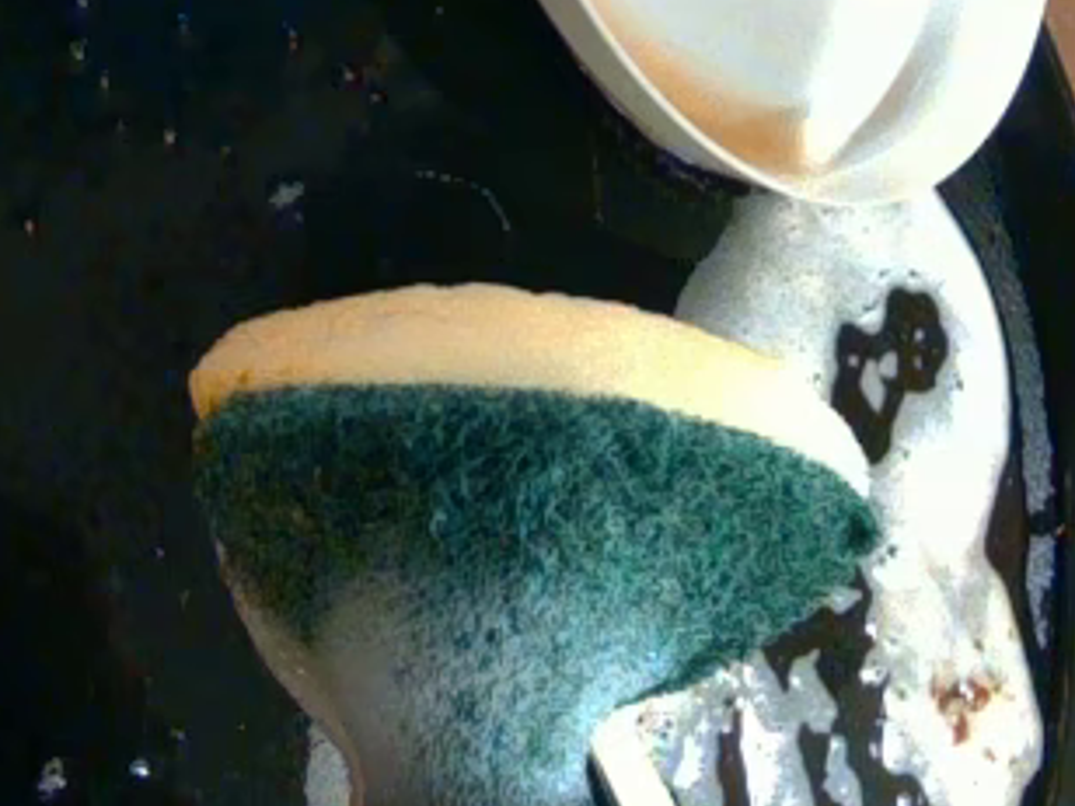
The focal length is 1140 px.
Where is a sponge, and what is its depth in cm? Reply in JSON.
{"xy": [535, 486], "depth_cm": 7.8}
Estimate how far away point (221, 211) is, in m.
0.169
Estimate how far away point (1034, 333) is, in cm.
32.6
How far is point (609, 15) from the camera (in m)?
0.227
